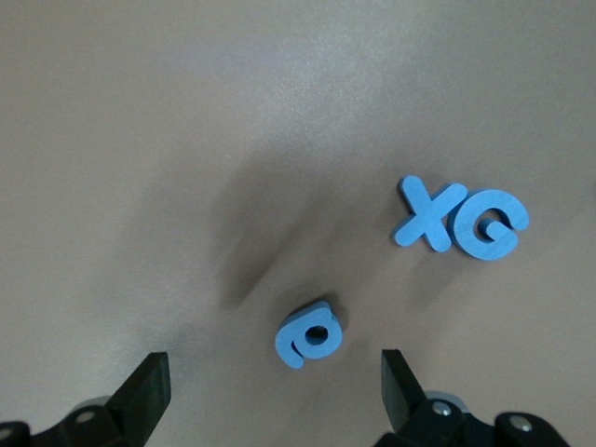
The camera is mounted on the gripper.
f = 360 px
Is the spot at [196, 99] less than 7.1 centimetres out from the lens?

no

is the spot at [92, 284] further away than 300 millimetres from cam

no

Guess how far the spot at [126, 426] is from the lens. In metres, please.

approx. 0.112 metres

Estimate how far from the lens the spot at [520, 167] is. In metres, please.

approx. 0.161 metres

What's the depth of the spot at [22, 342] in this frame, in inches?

approx. 7.2 inches

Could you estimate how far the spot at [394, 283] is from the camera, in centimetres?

approx. 17.3 centimetres

